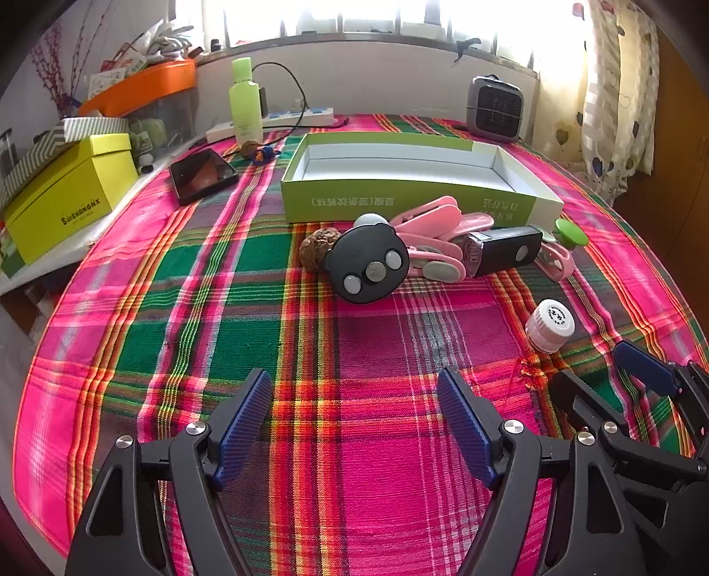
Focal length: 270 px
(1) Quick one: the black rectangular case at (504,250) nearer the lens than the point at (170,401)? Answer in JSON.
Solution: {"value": false}
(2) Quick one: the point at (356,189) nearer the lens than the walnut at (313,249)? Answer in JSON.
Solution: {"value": false}
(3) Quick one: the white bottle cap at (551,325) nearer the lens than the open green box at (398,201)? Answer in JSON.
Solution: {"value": true}
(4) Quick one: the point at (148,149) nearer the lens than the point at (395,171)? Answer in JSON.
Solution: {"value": false}
